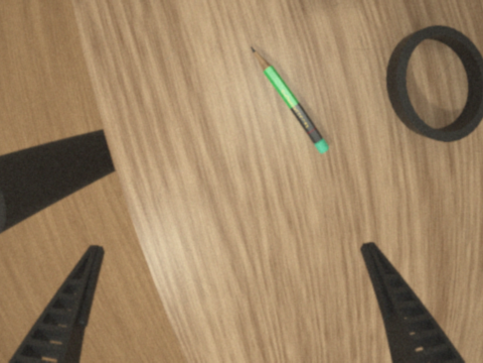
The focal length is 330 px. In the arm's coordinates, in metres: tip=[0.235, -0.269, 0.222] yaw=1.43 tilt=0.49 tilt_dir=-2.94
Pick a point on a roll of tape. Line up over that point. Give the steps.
Roll of tape: pixel (473, 79)
Going straight down, the gripper lands at: (254, 167)
Offset right in the image ≈ 0.190 m
Offset up in the image ≈ 0.089 m
Image right, in the arm's axes = (cos(yaw), sin(yaw)) = (cos(1.43), sin(1.43)) = (0.140, 0.990)
Image up, in the arm's axes = (-sin(yaw), cos(yaw)) = (-0.990, 0.140)
Move = offset right × image right + offset up × image up = 0.190 × (0.140, 0.990) + 0.089 × (-0.990, 0.140) = (-0.062, 0.201) m
Target = tip + move = (0.235, -0.269) + (-0.062, 0.201) = (0.173, -0.068) m
Distance to move = √((-0.062)² + 0.201²) = 0.210 m
Already lined up (within 0.02 m)? 0.210 ≥ 0.02, so no
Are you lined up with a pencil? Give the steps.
Pencil: pixel (292, 103)
Going straight down, the gripper lands at: (254, 167)
Offset right in the image ≈ 0.029 m
Offset up in the image ≈ 0.054 m
Image right, in the arm's axes = (cos(yaw), sin(yaw)) = (cos(1.43), sin(1.43)) = (0.140, 0.990)
Image up, in the arm's axes = (-sin(yaw), cos(yaw)) = (-0.990, 0.140)
Move = offset right × image right + offset up × image up = 0.029 × (0.140, 0.990) + 0.054 × (-0.990, 0.140) = (-0.049, 0.036) m
Target = tip + move = (0.235, -0.269) + (-0.049, 0.036) = (0.186, -0.233) m
Distance to move = √((-0.049)² + 0.036²) = 0.061 m
Lined up (within 0.02 m)? 0.061 ≥ 0.02, so no
